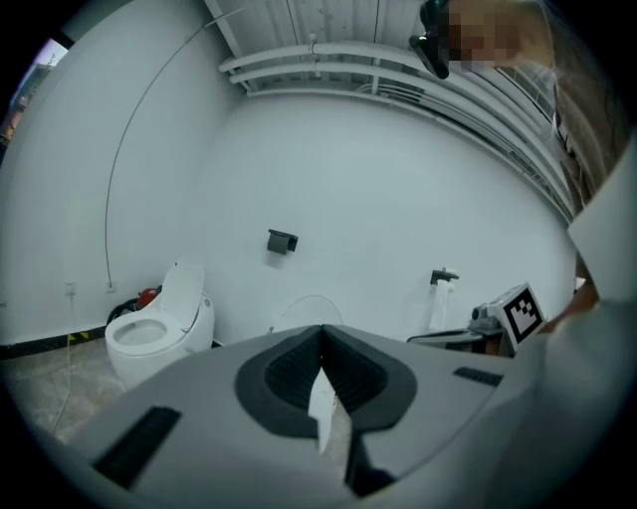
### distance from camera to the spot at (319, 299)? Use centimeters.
69.6

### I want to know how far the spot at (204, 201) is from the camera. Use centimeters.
107.5

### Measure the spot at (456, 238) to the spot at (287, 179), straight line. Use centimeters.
131.2

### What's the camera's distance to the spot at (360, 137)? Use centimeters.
97.2

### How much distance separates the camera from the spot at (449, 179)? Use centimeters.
89.0

